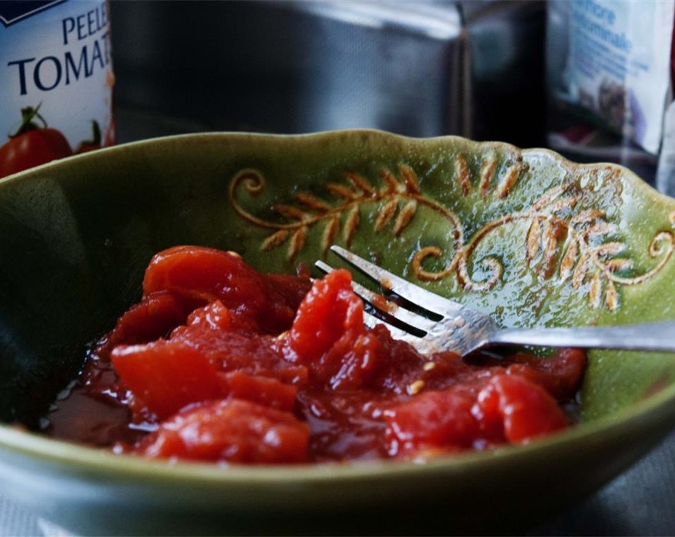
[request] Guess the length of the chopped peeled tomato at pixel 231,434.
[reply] Roughly 0.04 m.
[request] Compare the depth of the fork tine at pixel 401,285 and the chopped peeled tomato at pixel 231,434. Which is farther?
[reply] The fork tine.
